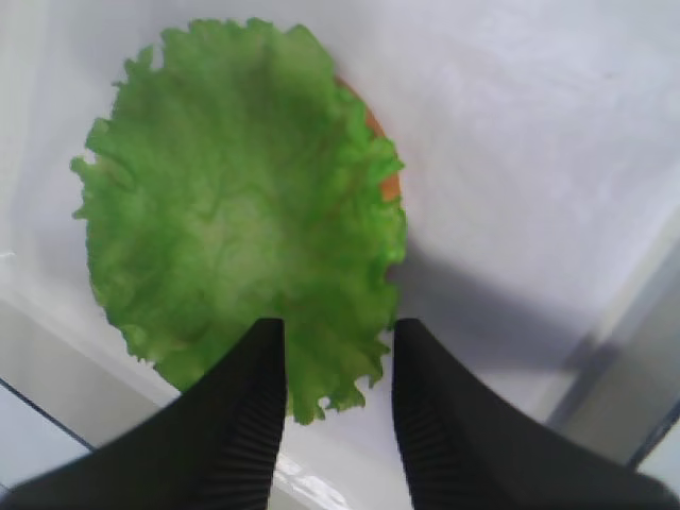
**Which side of the fingers is the frilly round lettuce seen at [235, 209] on, and how far over?**
3.1 centimeters left

**How far ahead of your fingertips is the frilly round lettuce seen at [235, 209], counting only the way the gripper faces?**
roughly 3.9 centimeters

**Seen from my wrist camera, is the frilly round lettuce seen at [235, 209] above or below my line, and how far?**
2.1 centimeters up

